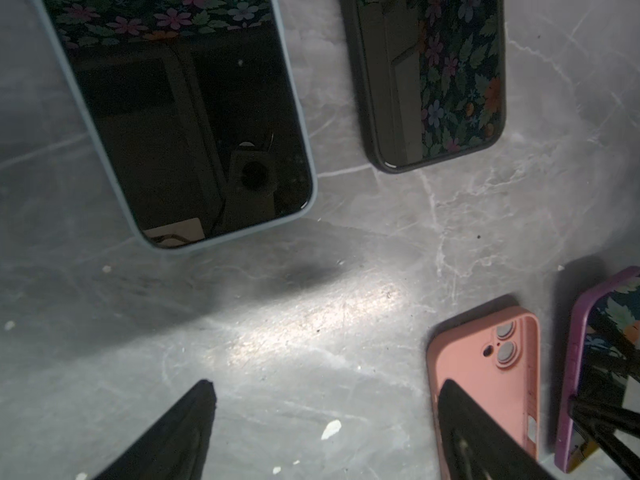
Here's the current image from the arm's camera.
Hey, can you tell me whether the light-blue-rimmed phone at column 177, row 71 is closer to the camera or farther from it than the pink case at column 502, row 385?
Closer.
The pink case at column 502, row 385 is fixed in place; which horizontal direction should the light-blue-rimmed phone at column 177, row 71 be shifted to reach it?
Right.
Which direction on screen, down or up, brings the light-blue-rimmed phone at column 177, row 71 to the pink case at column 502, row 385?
Down.
